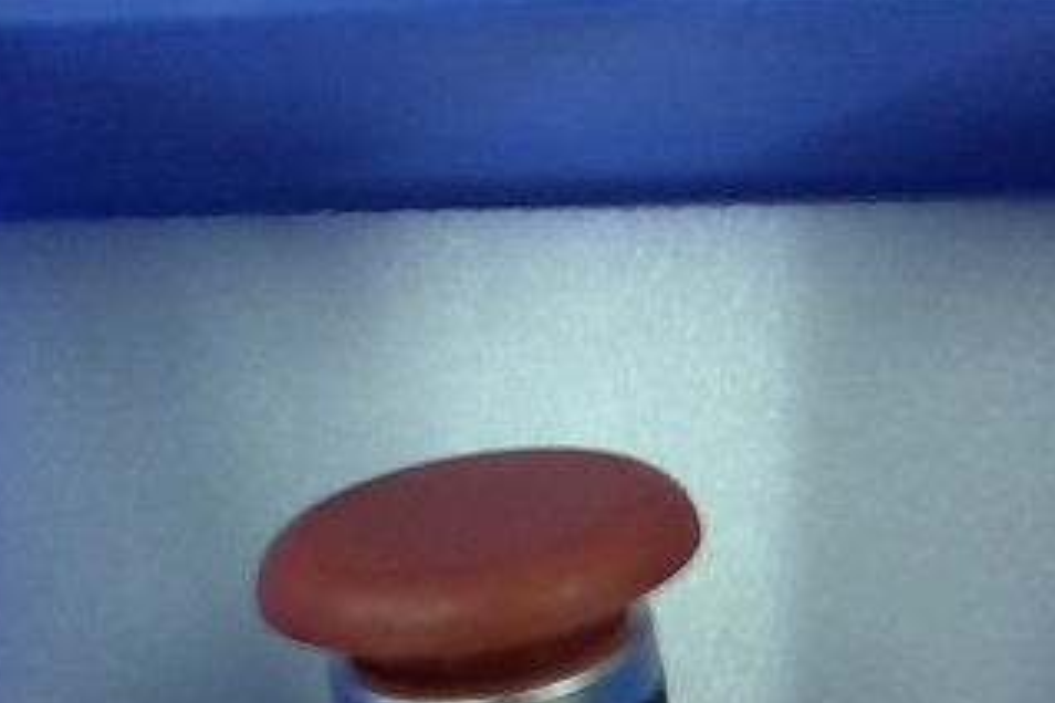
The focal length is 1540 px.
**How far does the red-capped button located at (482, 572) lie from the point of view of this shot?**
Around 139 millimetres

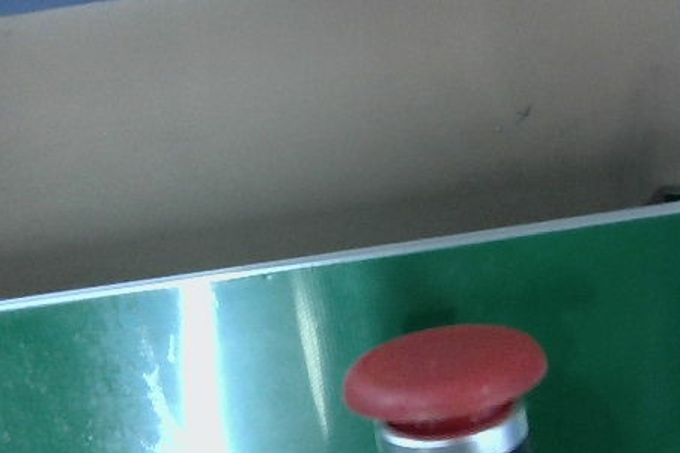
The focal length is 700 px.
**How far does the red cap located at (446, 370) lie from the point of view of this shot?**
Around 143 millimetres

